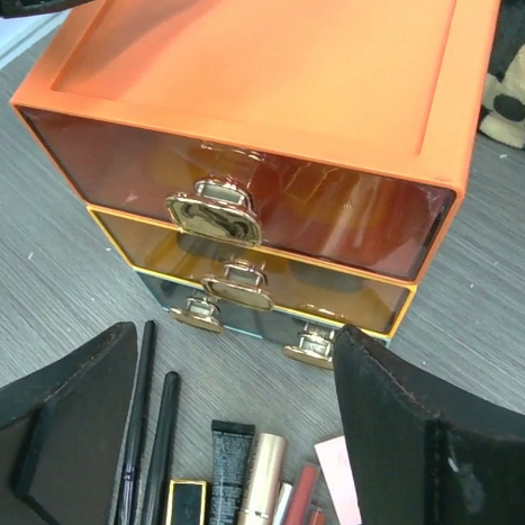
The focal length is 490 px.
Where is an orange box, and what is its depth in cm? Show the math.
Position in the image: (255, 124)
Edge pixels: (17, 92), (467, 172)
Size in pixels = √((467 - 17)² + (172 - 92)²) = 457 px
Actual size ≈ 16.1 cm
Distance from the camera = focal length × actual size / size in pixels = 490 × 16.1 / 457 = 17.3 cm
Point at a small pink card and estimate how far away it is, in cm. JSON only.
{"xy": [332, 449], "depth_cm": 30.9}
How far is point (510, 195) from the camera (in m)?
0.38
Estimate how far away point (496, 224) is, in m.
0.37
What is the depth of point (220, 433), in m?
0.32
